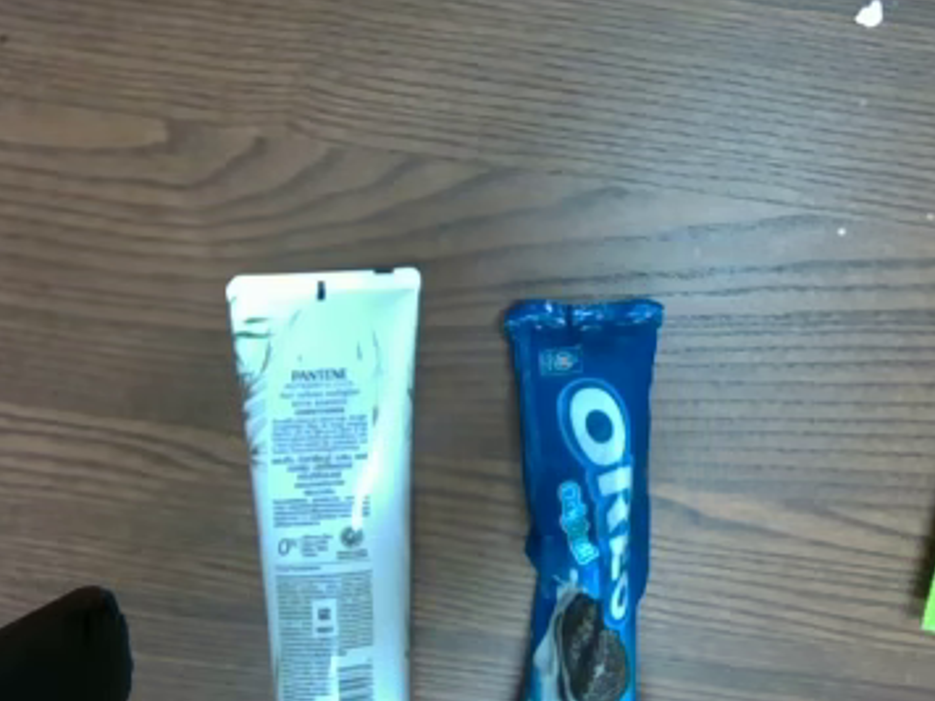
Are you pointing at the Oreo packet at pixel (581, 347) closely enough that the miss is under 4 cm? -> no
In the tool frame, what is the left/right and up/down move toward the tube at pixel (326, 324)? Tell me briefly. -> Shift 9.5 cm to the left and 7.1 cm down.
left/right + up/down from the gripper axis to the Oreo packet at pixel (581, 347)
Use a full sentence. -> Move the gripper 0.5 cm to the right and 7.5 cm down.
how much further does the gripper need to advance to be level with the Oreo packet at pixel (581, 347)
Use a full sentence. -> Depth-wise, along the approach, the Oreo packet at pixel (581, 347) lies in front of the fingers by 22.3 cm.
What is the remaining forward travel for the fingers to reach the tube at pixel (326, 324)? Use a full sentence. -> To be level with the tube at pixel (326, 324), the gripper must still advance 23.6 cm.
